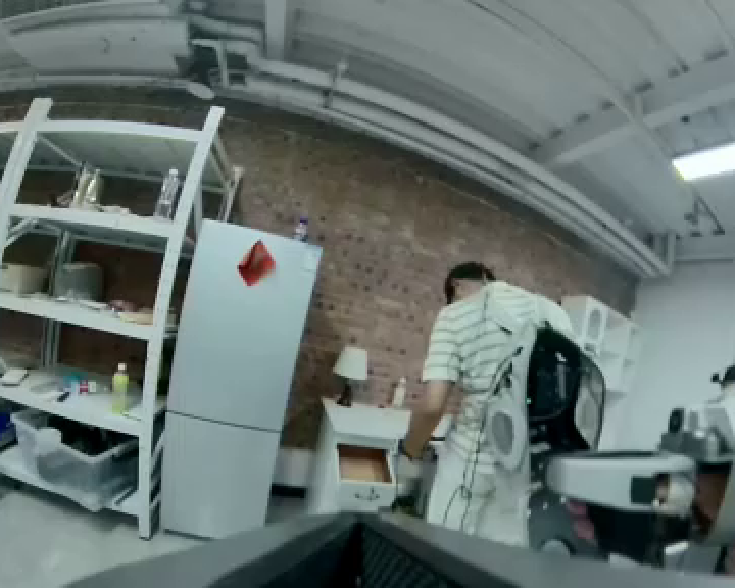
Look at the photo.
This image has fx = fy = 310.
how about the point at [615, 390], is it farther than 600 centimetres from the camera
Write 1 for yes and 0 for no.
0
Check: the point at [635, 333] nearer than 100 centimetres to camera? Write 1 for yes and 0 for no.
0
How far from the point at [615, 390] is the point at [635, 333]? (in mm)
635 millimetres
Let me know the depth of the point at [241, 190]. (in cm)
191.3 centimetres
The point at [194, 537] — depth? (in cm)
111.4 centimetres
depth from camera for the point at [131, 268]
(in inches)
65.4 inches
